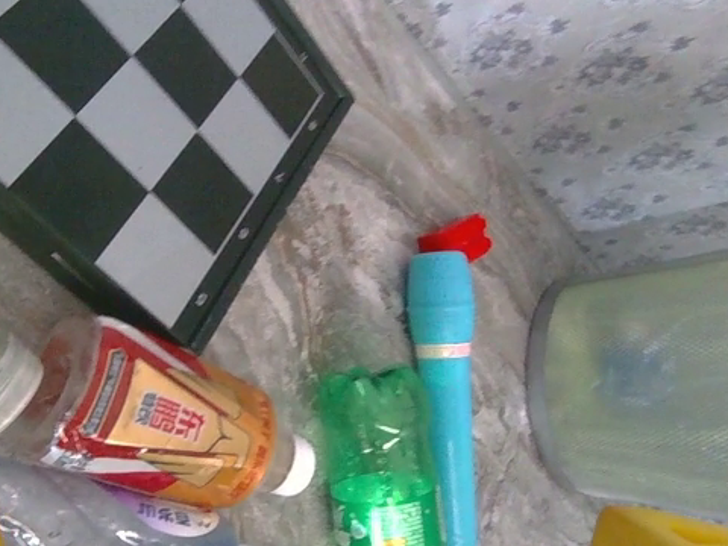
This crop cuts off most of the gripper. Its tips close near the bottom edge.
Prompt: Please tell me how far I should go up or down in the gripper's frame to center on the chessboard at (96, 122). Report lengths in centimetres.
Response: 4.2 cm up

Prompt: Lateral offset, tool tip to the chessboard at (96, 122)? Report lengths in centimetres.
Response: 7.6 cm left

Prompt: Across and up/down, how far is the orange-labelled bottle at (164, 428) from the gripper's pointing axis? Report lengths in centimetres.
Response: 4.7 cm left, 5.9 cm down

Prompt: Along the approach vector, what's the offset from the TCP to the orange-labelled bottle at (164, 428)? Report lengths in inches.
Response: 4.4 in

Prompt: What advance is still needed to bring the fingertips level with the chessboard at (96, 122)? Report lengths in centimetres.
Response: 17.0 cm

